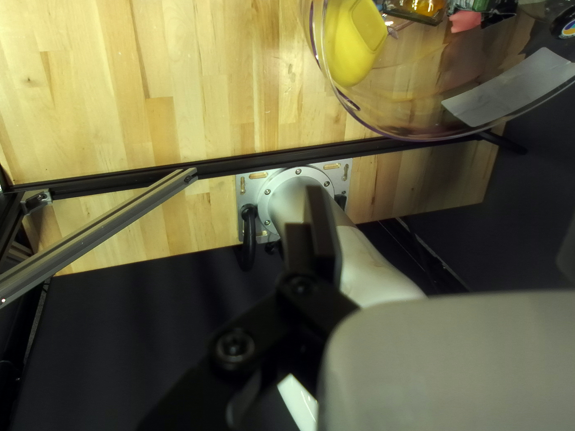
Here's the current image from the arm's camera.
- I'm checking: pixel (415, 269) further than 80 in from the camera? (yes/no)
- No
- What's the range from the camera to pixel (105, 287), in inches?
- 35.7 in
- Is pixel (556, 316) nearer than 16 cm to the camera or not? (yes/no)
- Yes
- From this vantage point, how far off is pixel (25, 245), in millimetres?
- 567 mm
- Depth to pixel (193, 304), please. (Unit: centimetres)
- 87.0 cm
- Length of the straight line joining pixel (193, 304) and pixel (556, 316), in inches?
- 33.3 in
